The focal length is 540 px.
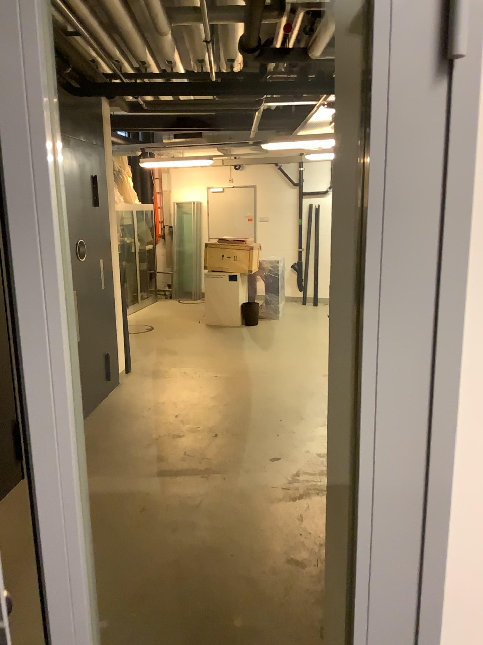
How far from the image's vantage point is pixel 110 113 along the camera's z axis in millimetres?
2703

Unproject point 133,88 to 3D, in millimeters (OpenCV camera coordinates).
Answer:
(-540, -1143, 2697)

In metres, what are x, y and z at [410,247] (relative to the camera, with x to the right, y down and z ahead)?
(0.22, -0.09, 0.68)

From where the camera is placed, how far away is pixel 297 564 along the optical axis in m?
2.87

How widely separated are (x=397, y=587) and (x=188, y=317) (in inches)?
42.6

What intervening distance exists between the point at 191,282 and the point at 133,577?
6.58 feet

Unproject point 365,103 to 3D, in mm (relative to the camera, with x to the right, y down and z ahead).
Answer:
(152, -259, 655)

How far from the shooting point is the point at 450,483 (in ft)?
2.47

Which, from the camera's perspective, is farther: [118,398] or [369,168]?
[118,398]

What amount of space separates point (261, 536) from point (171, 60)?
264cm

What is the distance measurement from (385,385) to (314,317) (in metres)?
2.27

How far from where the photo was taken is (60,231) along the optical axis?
2.28 feet

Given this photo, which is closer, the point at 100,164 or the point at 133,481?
the point at 100,164

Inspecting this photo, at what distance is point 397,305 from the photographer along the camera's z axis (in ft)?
2.29

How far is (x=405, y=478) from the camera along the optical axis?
2.48 feet

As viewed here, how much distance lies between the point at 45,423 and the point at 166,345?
1.03m

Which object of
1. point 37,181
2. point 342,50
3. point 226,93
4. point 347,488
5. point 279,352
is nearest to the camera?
point 37,181

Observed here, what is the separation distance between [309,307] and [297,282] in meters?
0.16

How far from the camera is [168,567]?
2881 mm

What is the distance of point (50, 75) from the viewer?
2.18 ft

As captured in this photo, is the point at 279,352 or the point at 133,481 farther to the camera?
the point at 133,481

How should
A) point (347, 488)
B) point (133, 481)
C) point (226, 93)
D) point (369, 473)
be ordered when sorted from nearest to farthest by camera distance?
1. point (369, 473)
2. point (347, 488)
3. point (226, 93)
4. point (133, 481)

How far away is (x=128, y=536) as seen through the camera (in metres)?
3.17
